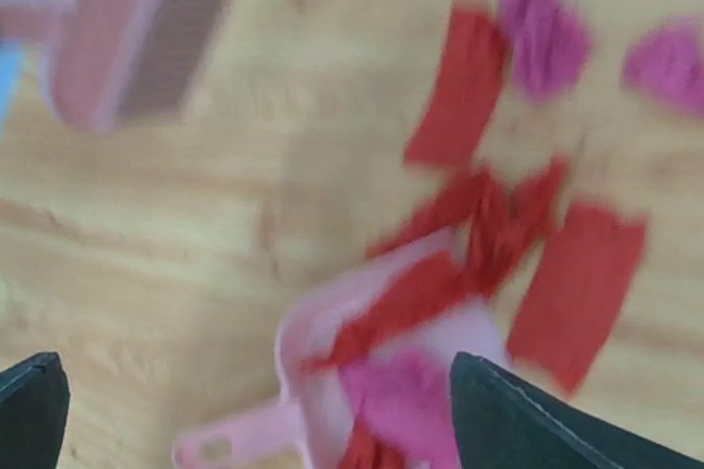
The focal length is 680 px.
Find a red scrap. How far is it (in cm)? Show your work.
Location: (574, 298)
Opposite edges: (545, 368), (610, 210)
Apparent size = √((610 - 545)² + (368 - 210)²) = 171 px
Physical size ≈ 9.3 cm
Distance = focal length × physical size / apparent size = 680 × 9.3 / 171 = 37.0 cm
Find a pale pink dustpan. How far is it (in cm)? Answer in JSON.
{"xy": [306, 420], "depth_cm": 41.2}
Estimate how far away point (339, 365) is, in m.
0.416
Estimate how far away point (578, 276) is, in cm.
36.6
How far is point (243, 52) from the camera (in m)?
0.519
